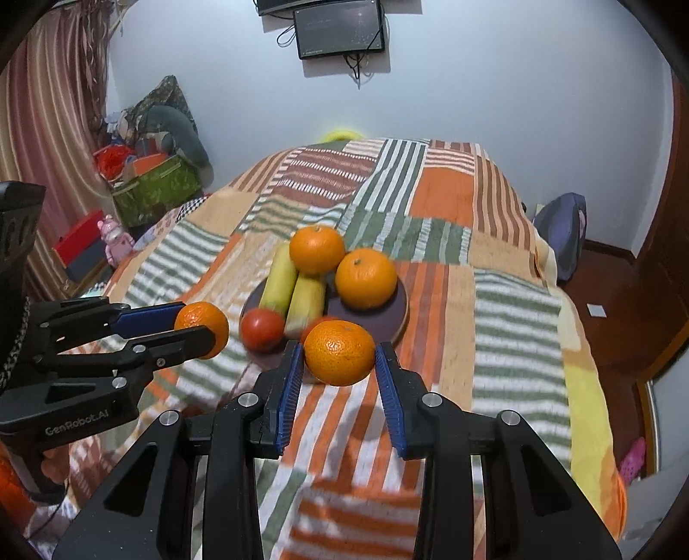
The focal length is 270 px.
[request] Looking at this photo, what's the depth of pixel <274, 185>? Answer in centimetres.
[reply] about 51.7 centimetres
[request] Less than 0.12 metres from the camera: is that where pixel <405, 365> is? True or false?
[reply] false
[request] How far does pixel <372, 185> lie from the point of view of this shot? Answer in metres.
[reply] about 0.491 metres
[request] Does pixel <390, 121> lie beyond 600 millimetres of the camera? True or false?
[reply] true
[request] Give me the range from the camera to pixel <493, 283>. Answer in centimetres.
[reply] about 28.5 centimetres
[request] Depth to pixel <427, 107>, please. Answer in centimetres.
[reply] about 99.6 centimetres
